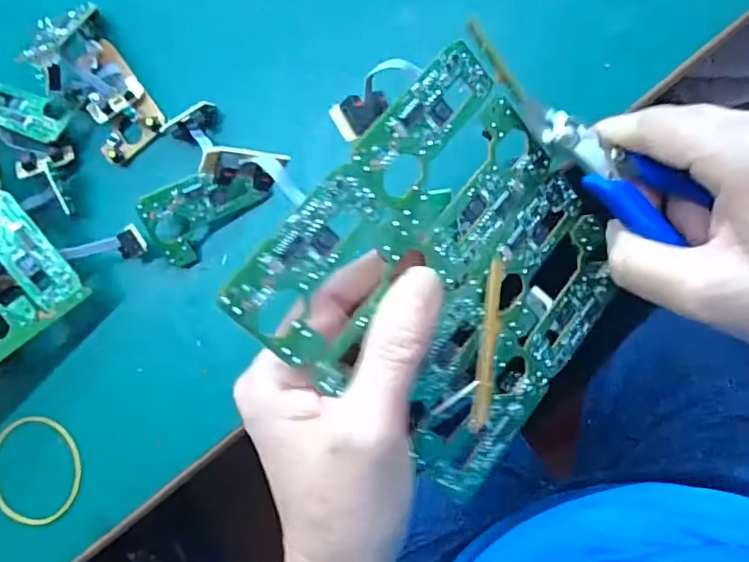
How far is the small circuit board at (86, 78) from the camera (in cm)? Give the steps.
Endpoints: (43, 18), (153, 141)
True size ≈ 8.9 cm
Size in pixels = sqrt((153 - 43)^2 + (141 - 18)^2) = 165 px
Focal length ≈ 590 px
Distance from the camera = focal length * true size / size in pixels = 590 * 8.9 / 165 = 31.8 cm
